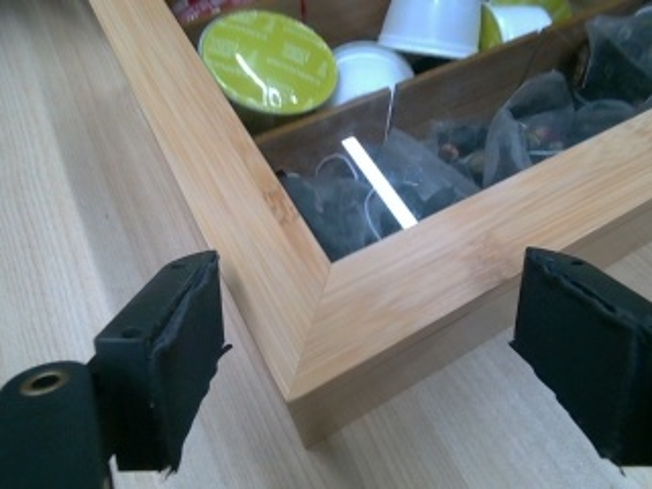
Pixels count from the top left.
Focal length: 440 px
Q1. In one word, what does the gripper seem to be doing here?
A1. Reaching

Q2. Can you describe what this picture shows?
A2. Two black gripper fingers are on either side of the corner of a light wooden box with a clear panel in its top, and inside are pods with white cups and green lids next to dark mesh bags.

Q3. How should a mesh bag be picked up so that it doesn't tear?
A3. Pinch it gently, without pulling hard.

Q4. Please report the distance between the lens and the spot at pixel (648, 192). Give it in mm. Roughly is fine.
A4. Approx. 129 millimetres

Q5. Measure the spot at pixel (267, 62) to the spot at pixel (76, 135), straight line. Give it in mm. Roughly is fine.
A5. Approx. 137 millimetres

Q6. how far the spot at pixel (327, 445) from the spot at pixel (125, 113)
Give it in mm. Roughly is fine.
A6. Approx. 207 millimetres

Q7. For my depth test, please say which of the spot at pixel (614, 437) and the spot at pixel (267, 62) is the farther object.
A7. The spot at pixel (267, 62)

